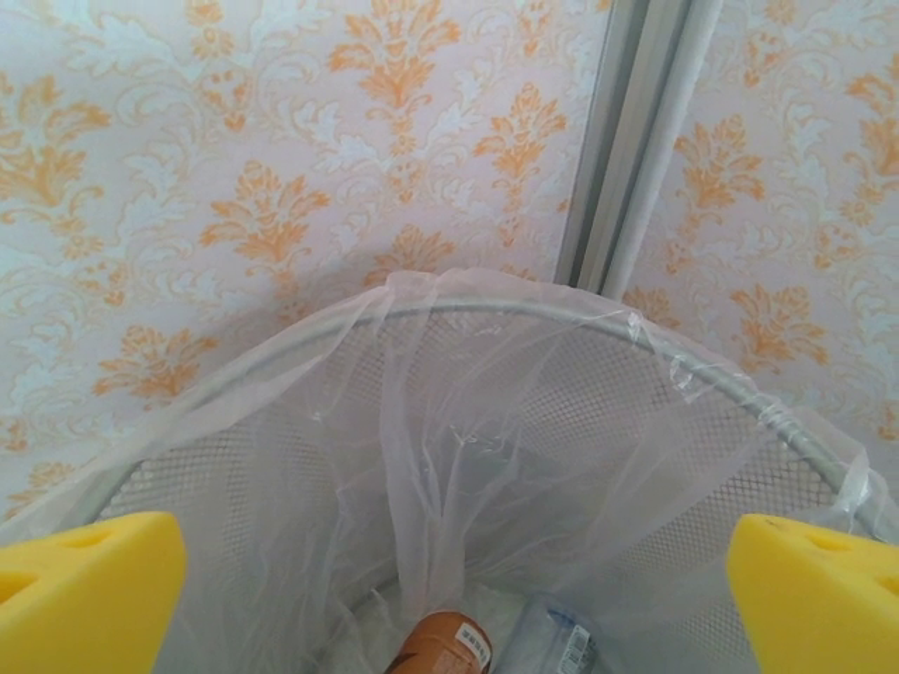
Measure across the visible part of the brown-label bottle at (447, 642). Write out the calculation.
Real size ~ 5.4 cm
Endpoints: (405, 642), (489, 642)
Size in pixels = 489 - 405 = 84 px
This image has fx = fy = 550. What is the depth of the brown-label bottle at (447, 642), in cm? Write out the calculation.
Distance = focal length * real size / size in pixels = 550 * 5.4 / 84 = 35.4 cm
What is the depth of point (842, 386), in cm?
28.3
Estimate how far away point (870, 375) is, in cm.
26.8
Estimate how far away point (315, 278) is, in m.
0.289
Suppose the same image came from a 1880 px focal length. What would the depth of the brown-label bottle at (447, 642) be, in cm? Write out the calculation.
Distance = focal length * real size / size in pixels = 1880 * 5.4 / 84 = 120.9 cm
